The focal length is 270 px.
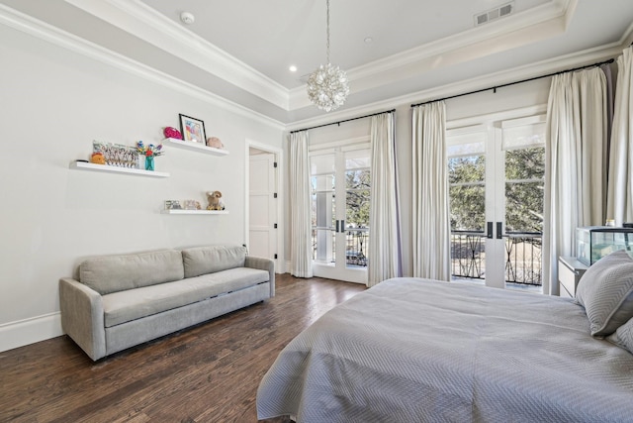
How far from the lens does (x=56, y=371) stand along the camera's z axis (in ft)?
6.91

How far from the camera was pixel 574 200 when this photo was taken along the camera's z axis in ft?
9.91

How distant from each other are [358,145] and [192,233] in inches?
118

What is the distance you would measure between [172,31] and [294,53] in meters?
1.40

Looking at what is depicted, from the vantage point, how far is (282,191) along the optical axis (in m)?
5.39

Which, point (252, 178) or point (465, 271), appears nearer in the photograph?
point (465, 271)

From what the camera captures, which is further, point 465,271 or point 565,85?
point 465,271

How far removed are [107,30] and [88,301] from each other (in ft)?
8.23

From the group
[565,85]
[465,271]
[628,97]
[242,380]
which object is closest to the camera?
[242,380]

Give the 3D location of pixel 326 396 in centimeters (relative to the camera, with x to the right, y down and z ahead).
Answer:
(5, 88, 130)

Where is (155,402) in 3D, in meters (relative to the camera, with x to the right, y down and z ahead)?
(-1.04, 1.24, 1.76)

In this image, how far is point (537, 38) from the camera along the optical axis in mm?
2830

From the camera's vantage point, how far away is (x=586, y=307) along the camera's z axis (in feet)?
4.91

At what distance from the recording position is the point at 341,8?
2738 millimetres

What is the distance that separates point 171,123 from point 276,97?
1.64 metres

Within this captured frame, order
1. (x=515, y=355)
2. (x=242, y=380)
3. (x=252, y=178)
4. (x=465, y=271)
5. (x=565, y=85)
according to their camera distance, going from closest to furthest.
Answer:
(x=515, y=355) → (x=242, y=380) → (x=565, y=85) → (x=465, y=271) → (x=252, y=178)

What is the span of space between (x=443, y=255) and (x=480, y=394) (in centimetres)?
298

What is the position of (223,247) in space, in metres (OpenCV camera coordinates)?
(-1.35, 0.51, 3.93)

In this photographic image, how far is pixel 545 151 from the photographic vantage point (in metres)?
3.24

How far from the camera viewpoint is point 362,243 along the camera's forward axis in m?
4.93

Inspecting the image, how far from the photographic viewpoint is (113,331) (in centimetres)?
226

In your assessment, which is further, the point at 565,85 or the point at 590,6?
the point at 565,85

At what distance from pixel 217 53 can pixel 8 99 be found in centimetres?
207
